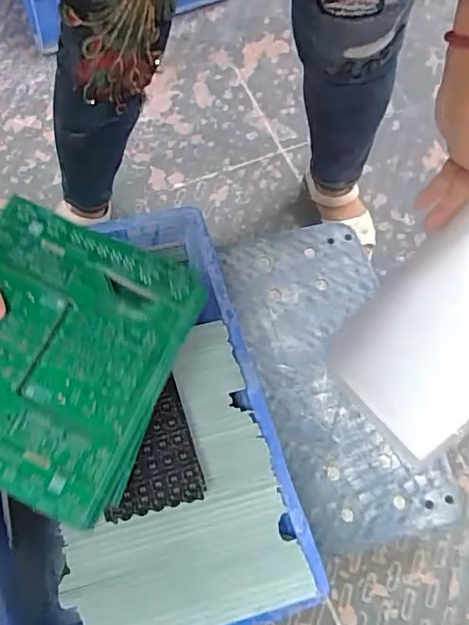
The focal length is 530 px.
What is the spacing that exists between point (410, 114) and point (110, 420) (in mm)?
1079

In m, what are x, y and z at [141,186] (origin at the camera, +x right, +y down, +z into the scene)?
(-0.194, -0.253, 1.056)

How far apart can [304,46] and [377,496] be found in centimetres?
60.8

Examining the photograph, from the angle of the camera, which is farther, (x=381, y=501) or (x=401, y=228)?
(x=401, y=228)

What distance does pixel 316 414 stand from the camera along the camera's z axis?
2.661ft

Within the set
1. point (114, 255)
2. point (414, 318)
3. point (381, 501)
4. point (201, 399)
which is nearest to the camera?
point (114, 255)

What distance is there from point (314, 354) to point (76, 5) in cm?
56.3

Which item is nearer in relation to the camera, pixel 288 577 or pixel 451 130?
pixel 451 130

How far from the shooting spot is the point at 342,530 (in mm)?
772

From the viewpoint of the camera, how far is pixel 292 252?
0.89 m

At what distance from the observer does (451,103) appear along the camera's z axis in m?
0.45

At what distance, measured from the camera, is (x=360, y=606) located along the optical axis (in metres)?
0.88

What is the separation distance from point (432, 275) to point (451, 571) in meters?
0.62

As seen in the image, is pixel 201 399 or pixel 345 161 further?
pixel 345 161

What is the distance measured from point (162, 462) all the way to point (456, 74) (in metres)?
0.41

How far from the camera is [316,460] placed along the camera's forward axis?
2.597 feet

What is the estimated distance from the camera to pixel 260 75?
48.30 inches

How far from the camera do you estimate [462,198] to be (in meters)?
0.50

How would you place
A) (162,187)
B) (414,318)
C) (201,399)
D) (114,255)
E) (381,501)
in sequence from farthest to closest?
(162,187) > (381,501) > (201,399) > (414,318) > (114,255)

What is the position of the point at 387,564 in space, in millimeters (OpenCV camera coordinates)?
(229, 398, 902)

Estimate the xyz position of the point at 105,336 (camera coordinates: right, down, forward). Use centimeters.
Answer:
(-11.1, 2.0, 43.6)

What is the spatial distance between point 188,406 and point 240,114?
792mm

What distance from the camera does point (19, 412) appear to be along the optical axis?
0.40 m
